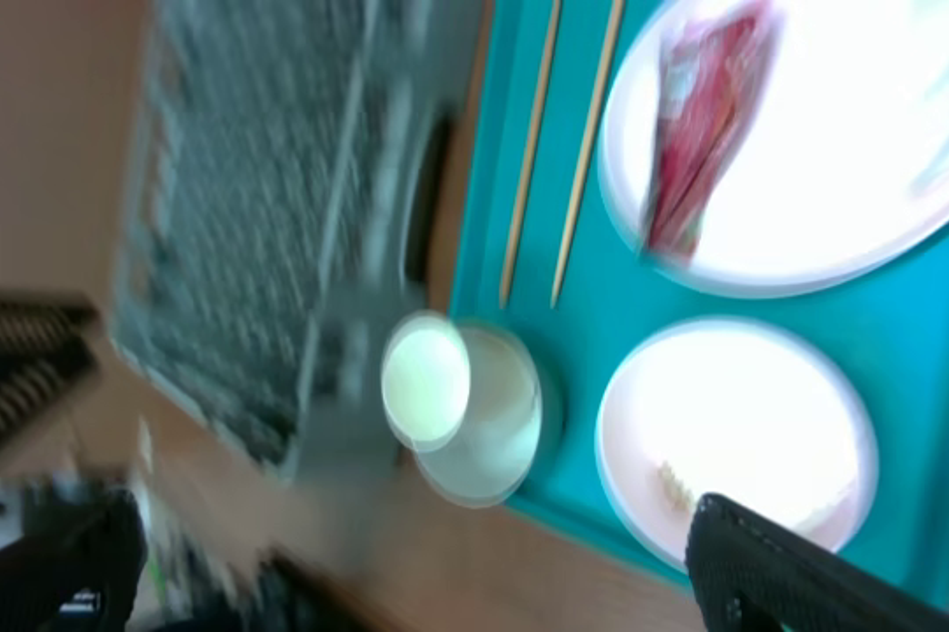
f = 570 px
(1) How far must I push the gripper forward so the fingertips line up with the white bowl @ (731, 406)?
Options: 18 cm | 75 cm | 9 cm | 37 cm
Solution: 18 cm
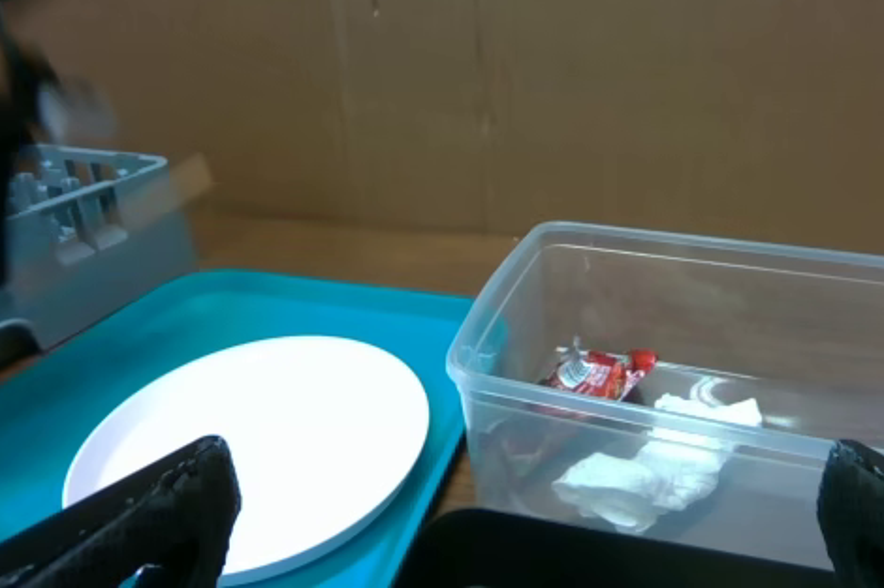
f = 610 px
(2) How far must I push the gripper forward so the fingertips line up with the plate @ (315, 406)?
Options: 12 cm | 45 cm | 23 cm | 90 cm
Solution: 23 cm
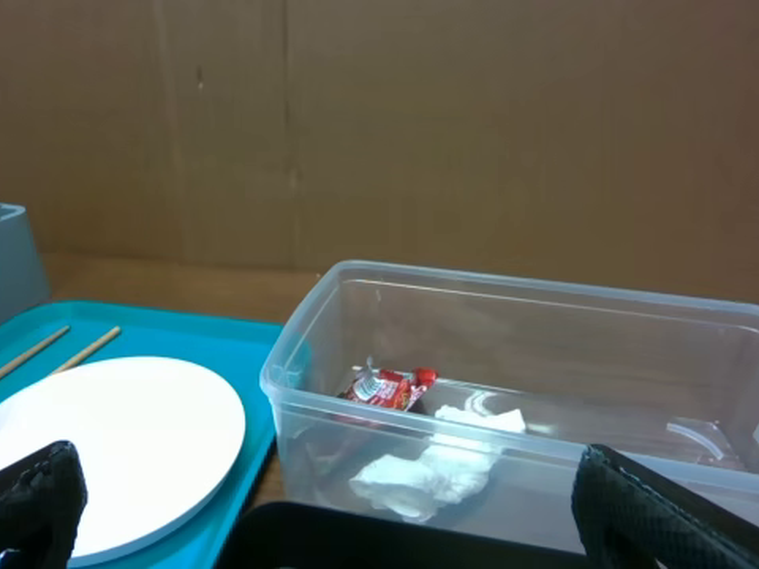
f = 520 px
(3) How far must I push the gripper forward so the fingertips line up with the plate @ (149, 416)?
Options: 43 cm | 23 cm | 80 cm | 12 cm
Solution: 23 cm
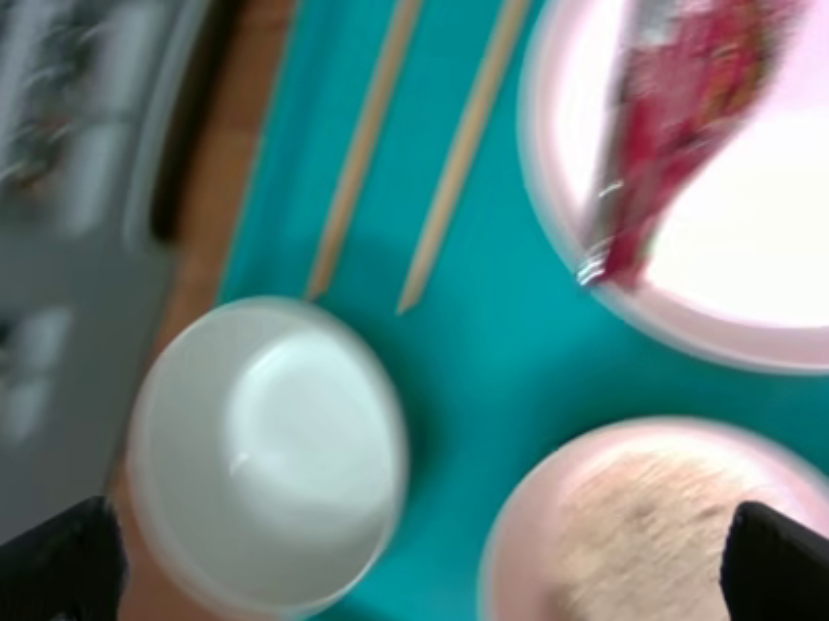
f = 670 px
(4) How far must I push the gripper forward so the fingertips line up with the white bowl @ (269, 449)?
Options: 17 cm | 9 cm | 4 cm
Solution: 17 cm
